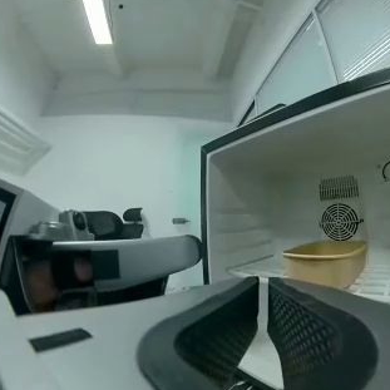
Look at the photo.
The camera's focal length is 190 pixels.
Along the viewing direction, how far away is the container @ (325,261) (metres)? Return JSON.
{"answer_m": 0.197}
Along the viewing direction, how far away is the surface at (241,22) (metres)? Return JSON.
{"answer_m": 1.759}
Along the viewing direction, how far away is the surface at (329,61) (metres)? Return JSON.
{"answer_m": 0.723}
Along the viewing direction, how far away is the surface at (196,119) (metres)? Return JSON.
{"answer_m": 2.669}
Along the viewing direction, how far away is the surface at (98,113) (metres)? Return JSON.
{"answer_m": 2.596}
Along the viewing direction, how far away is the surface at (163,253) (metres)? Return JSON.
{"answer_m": 0.125}
